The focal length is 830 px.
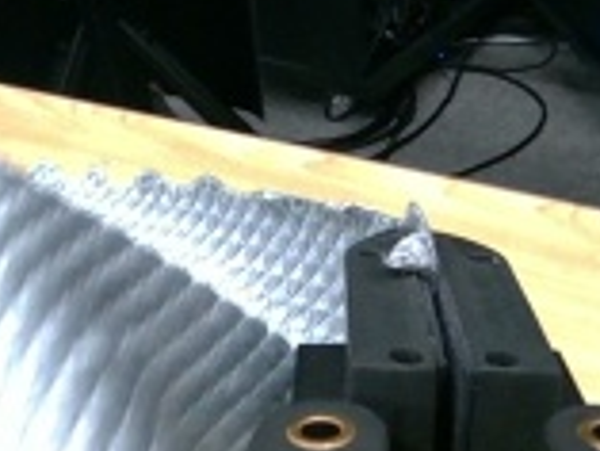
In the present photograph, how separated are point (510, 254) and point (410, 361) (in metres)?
0.28

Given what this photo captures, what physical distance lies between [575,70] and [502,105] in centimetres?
20.5

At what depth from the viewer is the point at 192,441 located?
0.334ft

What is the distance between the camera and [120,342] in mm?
106

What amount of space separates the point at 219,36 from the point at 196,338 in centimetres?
150.9

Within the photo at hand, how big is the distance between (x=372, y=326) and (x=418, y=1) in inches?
67.94

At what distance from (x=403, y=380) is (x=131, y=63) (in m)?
1.47

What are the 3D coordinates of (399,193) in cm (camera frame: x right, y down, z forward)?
(4.8, -1.5, 39.3)

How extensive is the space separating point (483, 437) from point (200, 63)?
1.59 m

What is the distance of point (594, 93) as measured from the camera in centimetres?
166.0

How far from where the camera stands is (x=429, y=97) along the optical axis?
173.3 cm

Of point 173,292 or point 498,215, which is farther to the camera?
point 498,215

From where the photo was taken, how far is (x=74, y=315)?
4.15 inches

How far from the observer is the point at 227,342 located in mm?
118

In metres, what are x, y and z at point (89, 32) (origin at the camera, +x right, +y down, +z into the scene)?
(-0.344, -0.317, 1.417)

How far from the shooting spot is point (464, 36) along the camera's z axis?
1.85 meters

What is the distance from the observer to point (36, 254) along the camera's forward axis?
110mm

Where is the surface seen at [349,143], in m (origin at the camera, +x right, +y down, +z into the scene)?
(0.100, -0.159, 1.635)

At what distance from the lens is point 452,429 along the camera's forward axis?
80mm
